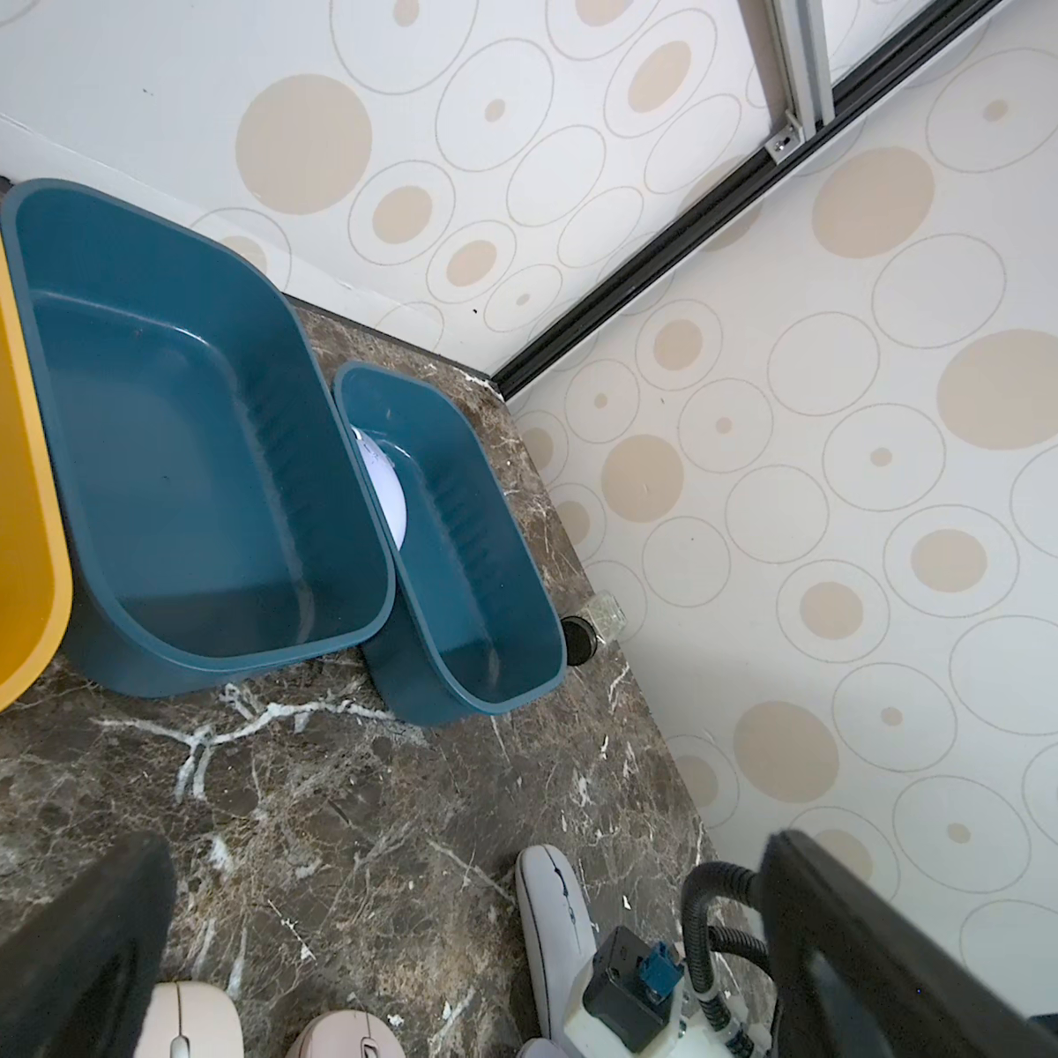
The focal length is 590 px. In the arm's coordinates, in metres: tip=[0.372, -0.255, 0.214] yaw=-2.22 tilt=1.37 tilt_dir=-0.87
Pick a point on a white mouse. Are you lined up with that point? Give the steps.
White mouse: pixel (547, 918)
Going straight down, the gripper lands at: (5, 1027)
Gap right in the image ≈ 0.266 m
Gap up in the image ≈ 0.075 m
Image right, in the arm's axes = (cos(yaw), sin(yaw)) = (cos(-2.22), sin(-2.22)) = (-0.605, -0.797)
Image up, in the arm's axes = (-sin(yaw), cos(yaw)) = (0.797, -0.605)
Move = gap right × image right + gap up × image up = 0.266 × (-0.605, -0.797) + 0.075 × (0.797, -0.605) = (-0.101, -0.257) m
New position = tip + move = (0.372, -0.255) + (-0.101, -0.257) = (0.271, -0.512) m
Distance to move = √((-0.101)² + (-0.257)²) = 0.276 m
Lined up (within 0.02 m)? 0.276 ≥ 0.02, so no
